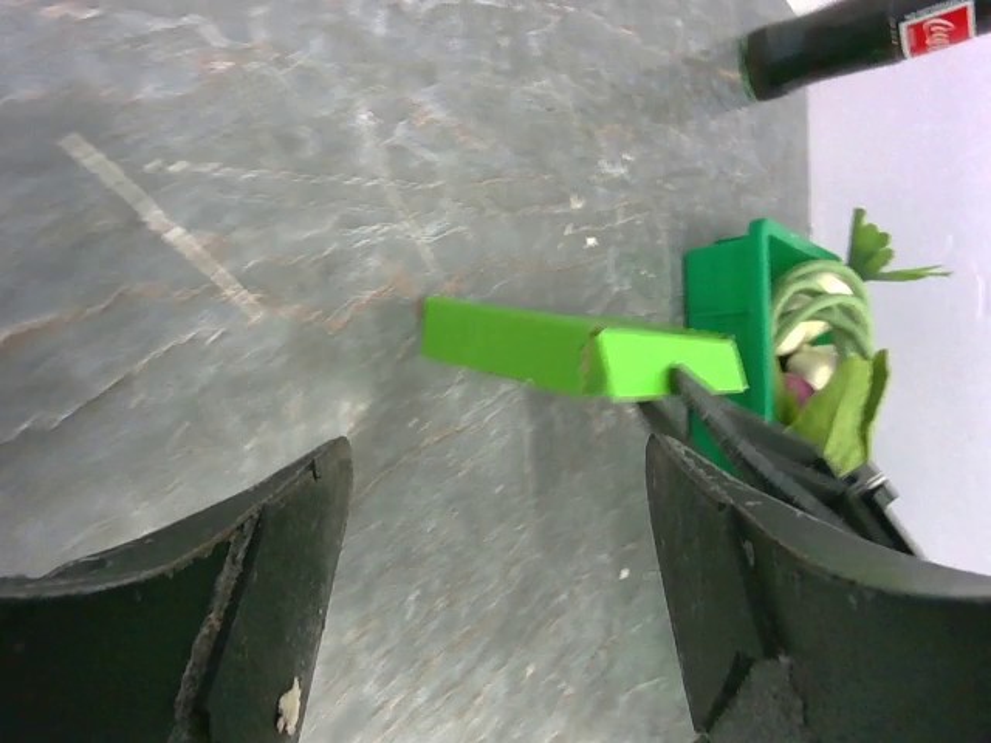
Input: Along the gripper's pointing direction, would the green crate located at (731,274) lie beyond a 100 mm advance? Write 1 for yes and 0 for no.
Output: 1
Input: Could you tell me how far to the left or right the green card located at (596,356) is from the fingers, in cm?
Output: 3.3 cm to the right, more or less.
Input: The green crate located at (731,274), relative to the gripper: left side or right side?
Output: Right, judging by the image.
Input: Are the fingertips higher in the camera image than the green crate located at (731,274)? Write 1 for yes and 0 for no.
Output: 0.
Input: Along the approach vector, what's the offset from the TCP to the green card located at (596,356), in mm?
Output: About 51 mm.
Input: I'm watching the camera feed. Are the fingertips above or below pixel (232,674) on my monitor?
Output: In the shot, the fingertips are above pixel (232,674).
